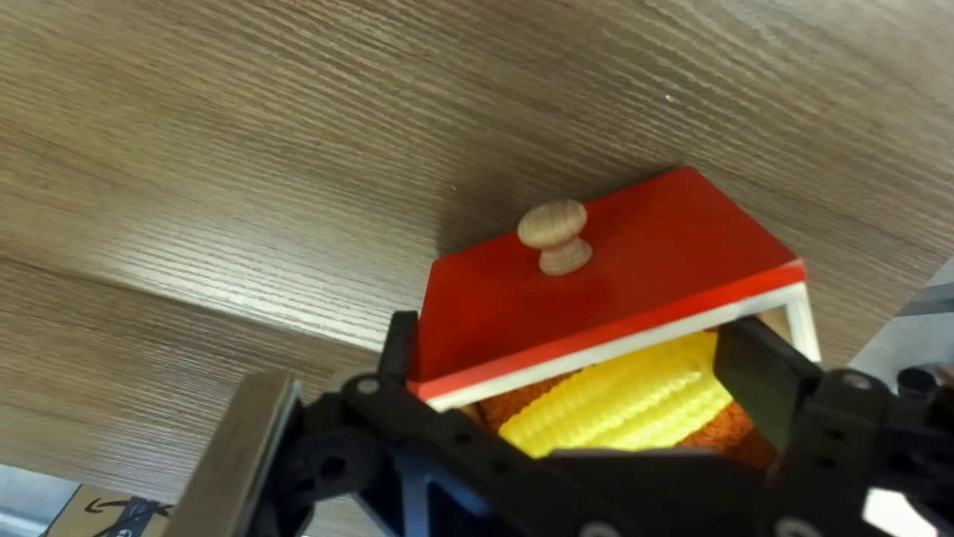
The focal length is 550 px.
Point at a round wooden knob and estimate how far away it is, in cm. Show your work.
Pixel: (554, 221)
Opposite edges: (549, 202), (558, 275)
Size in the image = sqrt((558 - 549)^2 + (275 - 202)^2) = 74 px
True size: about 2.5 cm
Depth = focal length * true size / size in the image = 550 * 2.5 / 74 = 18.6 cm
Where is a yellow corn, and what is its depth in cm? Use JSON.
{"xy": [644, 397], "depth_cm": 17.4}
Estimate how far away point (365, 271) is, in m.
0.254
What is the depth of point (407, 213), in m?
0.239
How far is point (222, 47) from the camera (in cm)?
20.5
